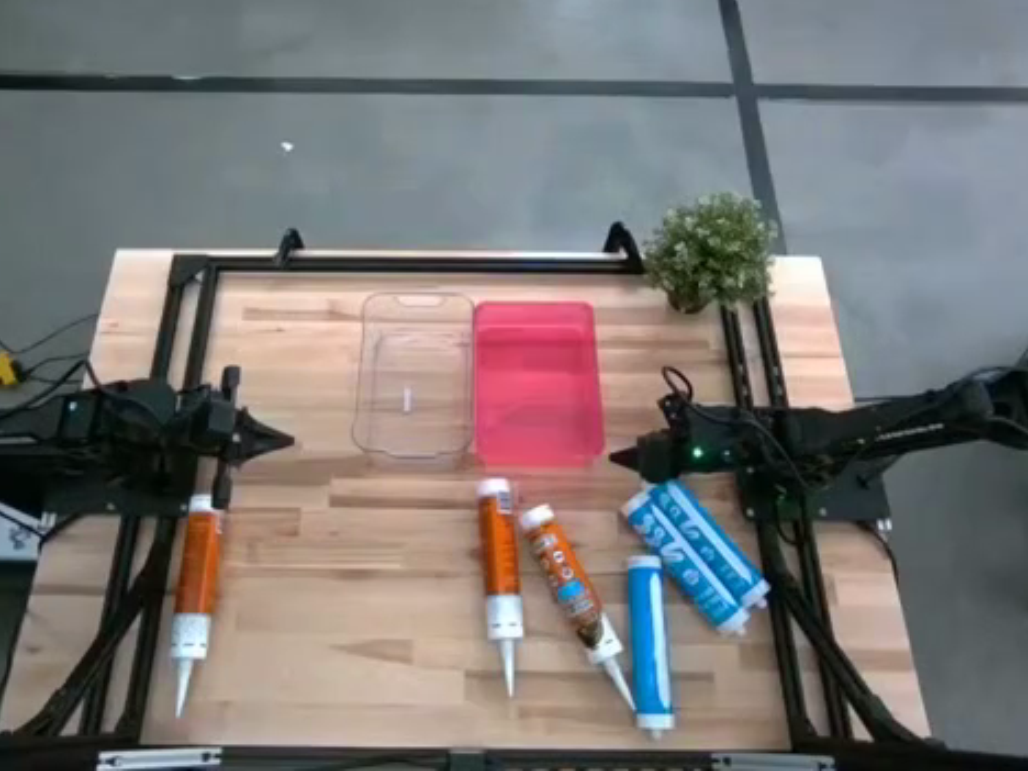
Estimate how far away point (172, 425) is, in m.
0.859
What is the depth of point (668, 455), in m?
0.948
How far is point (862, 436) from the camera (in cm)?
81.8
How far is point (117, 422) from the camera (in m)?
0.819
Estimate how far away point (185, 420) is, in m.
0.867
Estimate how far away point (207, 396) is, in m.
0.843
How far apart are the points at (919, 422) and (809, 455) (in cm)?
12.0
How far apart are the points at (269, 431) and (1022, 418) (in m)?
0.882
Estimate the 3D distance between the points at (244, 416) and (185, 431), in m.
0.074
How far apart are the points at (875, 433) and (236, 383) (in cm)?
77.9
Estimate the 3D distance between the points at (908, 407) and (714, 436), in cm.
21.2
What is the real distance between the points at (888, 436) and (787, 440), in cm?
10.7
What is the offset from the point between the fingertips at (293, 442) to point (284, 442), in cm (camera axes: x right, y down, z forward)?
-0.9, -0.1, -1.2
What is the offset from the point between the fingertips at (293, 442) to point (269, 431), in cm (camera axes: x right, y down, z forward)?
-2.8, -1.6, -1.8
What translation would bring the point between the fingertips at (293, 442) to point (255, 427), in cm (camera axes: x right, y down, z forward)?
-4.3, -2.3, -2.6
